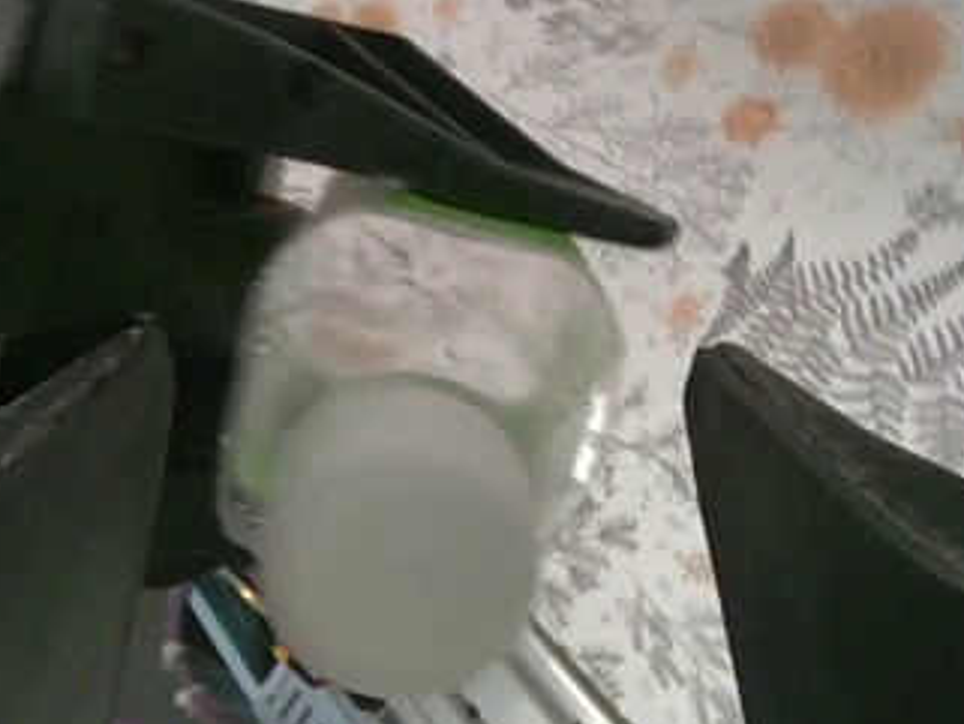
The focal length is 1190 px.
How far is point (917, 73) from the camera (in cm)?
43.4
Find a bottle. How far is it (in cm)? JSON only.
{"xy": [427, 365], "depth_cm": 15.9}
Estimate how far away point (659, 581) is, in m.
0.437
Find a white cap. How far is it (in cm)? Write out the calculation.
Pixel: (403, 521)
Opposite edges: (361, 693), (447, 392)
Apparent span = sqrt((447 - 361)^2 + (693 - 392)^2) = 313 px
Actual span ≈ 3.5 cm
Depth = focal length * actual span / apparent span = 1190 * 3.5 / 313 = 13.3 cm
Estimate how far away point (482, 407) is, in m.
0.150
